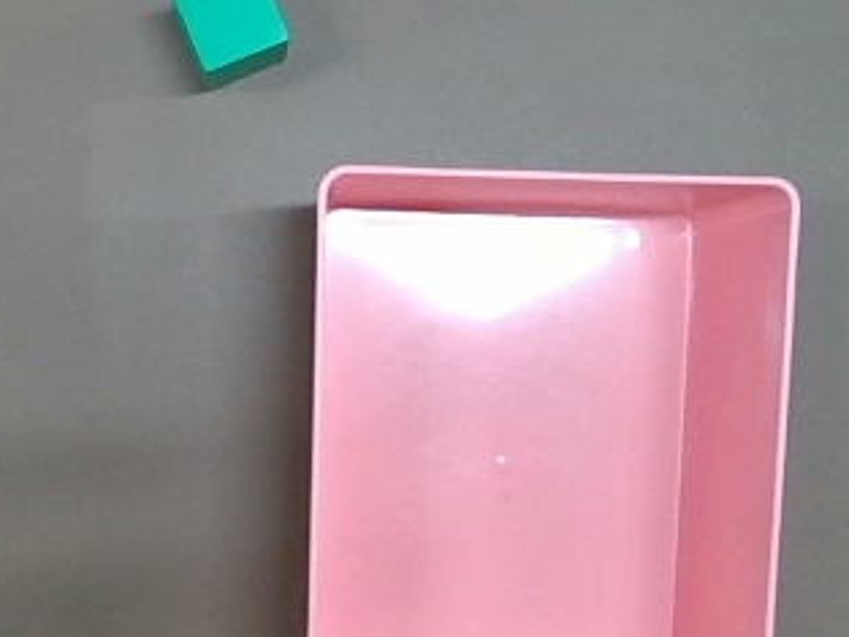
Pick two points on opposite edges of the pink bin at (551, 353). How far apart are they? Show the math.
True size ~ 25.6 cm
Edges: (314, 481), (780, 494)
Size in the image = sqrt((780 - 314)**2 + (494 - 481)**2) = 466 px
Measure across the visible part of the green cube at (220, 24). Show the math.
True size ~ 5.1 cm
Edges: (188, 38), (276, 3)
Size in the image = sqrt((276 - 188)**2 + (38 - 3)**2) = 95 px
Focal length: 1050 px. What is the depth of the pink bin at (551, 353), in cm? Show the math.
Depth = focal length * true size / size in the image = 1050 * 25.6 / 466 = 57.7 cm
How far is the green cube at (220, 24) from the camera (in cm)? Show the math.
Depth = focal length * true size / size in the image = 1050 * 5.1 / 95 = 56.4 cm
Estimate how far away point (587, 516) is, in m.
0.635
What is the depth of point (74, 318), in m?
0.616
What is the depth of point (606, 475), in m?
0.633
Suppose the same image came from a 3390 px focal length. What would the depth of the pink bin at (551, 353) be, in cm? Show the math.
Depth = focal length * true size / size in the image = 3390 * 25.6 / 466 = 186.2 cm
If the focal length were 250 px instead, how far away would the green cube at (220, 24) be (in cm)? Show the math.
Depth = focal length * true size / size in the image = 250 * 5.1 / 95 = 13.4 cm
